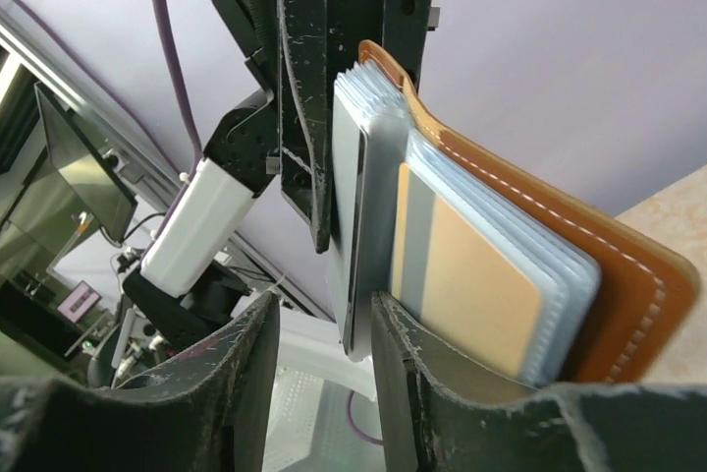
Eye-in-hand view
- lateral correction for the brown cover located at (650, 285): right
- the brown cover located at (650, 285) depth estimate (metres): 0.066
